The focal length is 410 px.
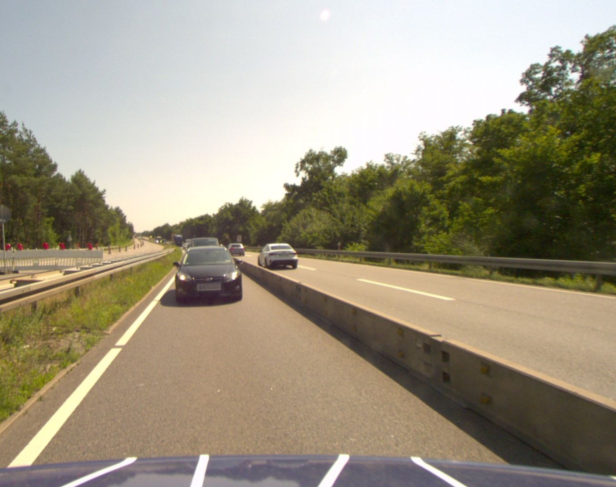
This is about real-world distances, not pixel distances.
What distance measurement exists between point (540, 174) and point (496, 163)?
1838mm

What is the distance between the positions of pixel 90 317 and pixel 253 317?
354 cm

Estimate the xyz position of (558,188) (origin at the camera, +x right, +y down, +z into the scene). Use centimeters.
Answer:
(1052, -242, 2177)

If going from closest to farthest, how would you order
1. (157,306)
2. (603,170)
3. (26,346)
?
(26,346) → (157,306) → (603,170)

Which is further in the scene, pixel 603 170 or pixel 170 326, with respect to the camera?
pixel 603 170

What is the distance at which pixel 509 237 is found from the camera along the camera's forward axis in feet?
72.6

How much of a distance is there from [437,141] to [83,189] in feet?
186

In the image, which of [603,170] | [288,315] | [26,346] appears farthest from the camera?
[603,170]

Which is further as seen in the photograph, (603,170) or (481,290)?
(603,170)

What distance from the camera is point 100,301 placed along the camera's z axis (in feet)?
27.7

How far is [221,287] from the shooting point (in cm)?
1077

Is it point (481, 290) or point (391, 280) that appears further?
point (391, 280)

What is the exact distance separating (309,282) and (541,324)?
910 cm

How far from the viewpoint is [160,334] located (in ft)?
23.8

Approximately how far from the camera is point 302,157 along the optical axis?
251 feet

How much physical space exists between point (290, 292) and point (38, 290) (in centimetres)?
625

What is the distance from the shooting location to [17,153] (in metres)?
39.3

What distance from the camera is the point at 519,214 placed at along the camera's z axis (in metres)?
24.8

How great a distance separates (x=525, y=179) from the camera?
2205 cm

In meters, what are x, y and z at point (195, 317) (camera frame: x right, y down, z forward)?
(-2.61, 1.68, 9.05)

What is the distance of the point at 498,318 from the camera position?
9.33 m

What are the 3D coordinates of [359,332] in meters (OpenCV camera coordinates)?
(0.65, 1.30, 6.36)

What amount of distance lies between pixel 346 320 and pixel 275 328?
69.9 inches
